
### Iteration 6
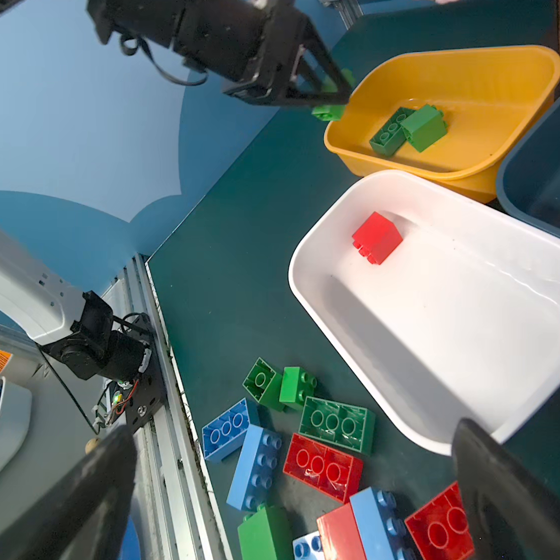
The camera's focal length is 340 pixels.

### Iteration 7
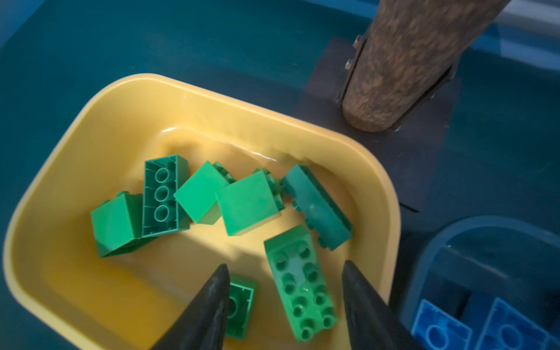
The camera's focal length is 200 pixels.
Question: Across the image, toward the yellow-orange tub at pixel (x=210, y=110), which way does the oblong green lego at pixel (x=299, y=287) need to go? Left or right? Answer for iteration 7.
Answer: left

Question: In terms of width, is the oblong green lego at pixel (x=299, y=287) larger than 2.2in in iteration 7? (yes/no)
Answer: no

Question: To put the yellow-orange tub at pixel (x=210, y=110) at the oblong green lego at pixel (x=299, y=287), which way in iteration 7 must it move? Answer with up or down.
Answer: down

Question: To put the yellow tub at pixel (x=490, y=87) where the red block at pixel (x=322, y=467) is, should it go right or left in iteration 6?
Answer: left

